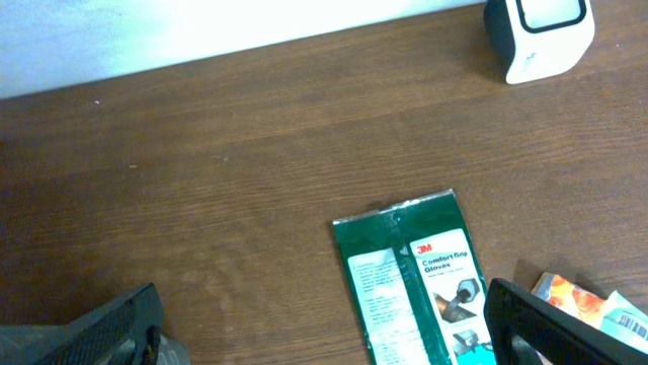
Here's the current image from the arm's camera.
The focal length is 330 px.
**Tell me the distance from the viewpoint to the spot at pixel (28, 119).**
0.481 meters

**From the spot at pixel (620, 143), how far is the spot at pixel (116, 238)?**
0.619 meters

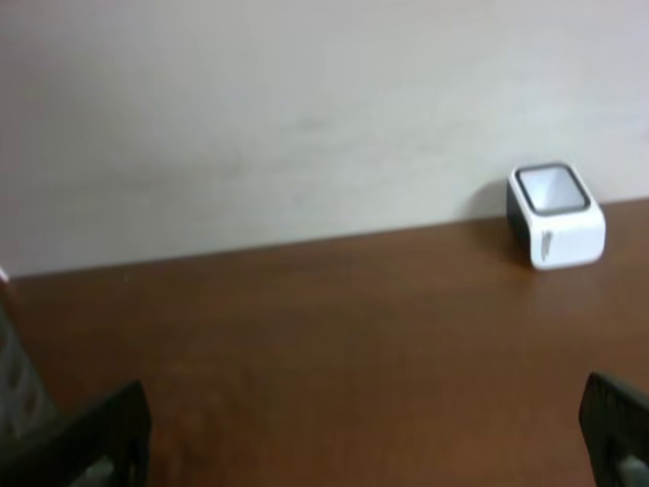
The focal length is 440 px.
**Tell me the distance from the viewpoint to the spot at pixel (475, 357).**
0.420 meters

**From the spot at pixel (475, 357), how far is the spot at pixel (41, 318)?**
0.562 meters

